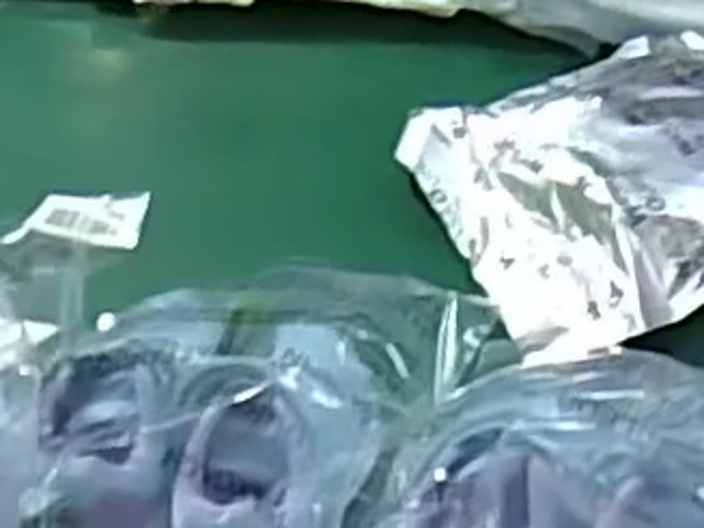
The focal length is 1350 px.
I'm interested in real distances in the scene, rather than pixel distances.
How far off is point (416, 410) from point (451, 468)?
0.095 ft

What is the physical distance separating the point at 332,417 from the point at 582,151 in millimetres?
244

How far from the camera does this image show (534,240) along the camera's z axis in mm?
688

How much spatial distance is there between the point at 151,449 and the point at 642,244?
10.10 inches

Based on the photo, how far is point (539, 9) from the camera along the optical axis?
0.868 metres

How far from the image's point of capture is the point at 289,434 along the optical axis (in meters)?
0.541

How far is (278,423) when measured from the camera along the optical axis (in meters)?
0.544

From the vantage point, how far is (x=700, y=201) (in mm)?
652

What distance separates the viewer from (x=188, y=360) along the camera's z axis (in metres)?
0.570

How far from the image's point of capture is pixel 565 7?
0.863m

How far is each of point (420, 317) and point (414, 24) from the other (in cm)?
38.5

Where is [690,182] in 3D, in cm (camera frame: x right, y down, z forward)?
(16.9, -4.1, 66.2)

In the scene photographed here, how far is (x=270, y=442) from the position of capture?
0.541 metres

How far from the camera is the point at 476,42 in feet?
2.886

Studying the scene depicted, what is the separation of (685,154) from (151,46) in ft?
1.329

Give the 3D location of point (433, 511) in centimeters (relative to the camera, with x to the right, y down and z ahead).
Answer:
(3.1, 9.3, 50.7)

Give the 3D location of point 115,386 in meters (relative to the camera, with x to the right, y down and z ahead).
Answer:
(-0.097, 0.051, 0.565)

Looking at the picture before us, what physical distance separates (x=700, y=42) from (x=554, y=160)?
0.184 meters
